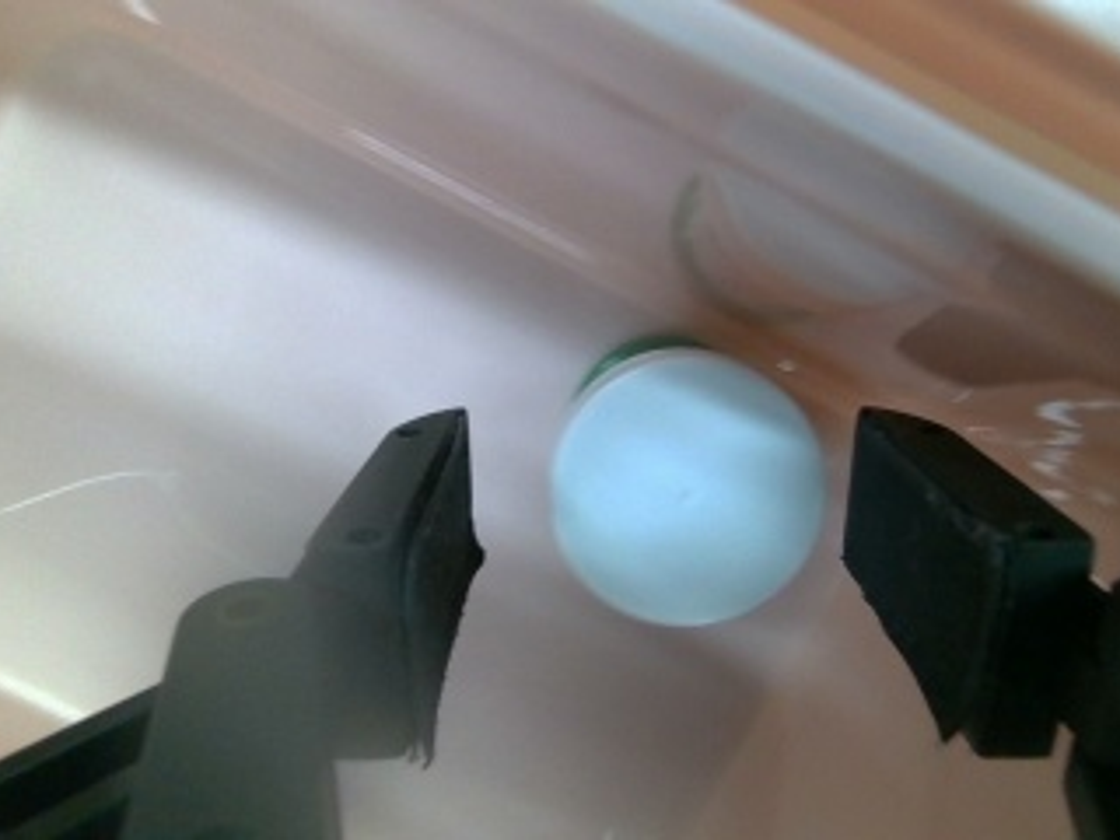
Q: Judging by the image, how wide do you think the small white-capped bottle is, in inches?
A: 1.5 inches
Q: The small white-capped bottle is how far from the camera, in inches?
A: 4.2 inches
